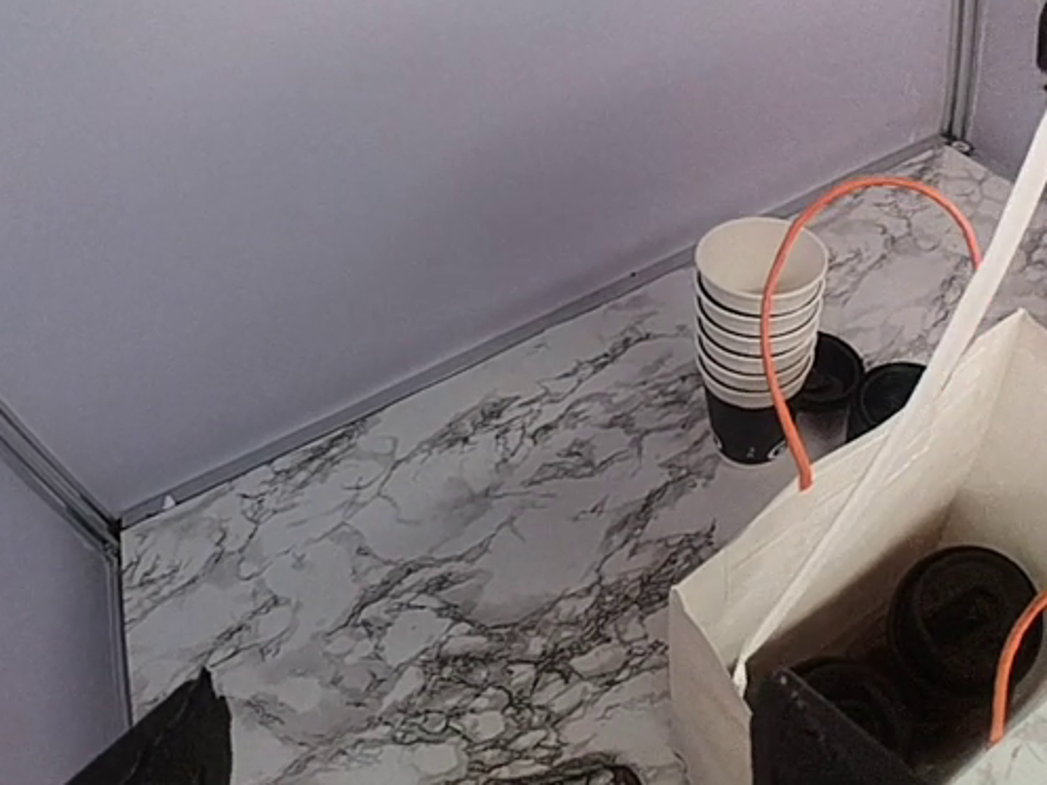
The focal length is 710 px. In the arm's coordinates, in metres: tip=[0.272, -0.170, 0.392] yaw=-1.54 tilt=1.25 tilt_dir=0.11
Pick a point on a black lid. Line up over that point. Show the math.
Black lid: pixel (959, 602)
Where the gripper would land: below the picture
Gap right in the picture ≈ 0.190 m
Gap up in the picture ≈ 0.092 m
Picture right, in the arm's axes = (cos(yaw), sin(yaw)) = (cos(-1.54), sin(-1.54)) = (0.031, -1.000)
Picture up, in the arm's axes = (-sin(yaw), cos(yaw)) = (1.000, 0.031)
Move = gap right * picture right + gap up * picture up = 0.190 * (0.031, -1.000) + 0.092 * (1.000, 0.031) = (0.098, -0.187) m
Goal = tip + move = (0.272, -0.170) + (0.098, -0.187) = (0.370, -0.357) m
Distance to move = sqrt(0.098^2 + (-0.187)^2) = 0.211 m
Already lined up (within 0.02 m)? 0.211 >= 0.02, so no
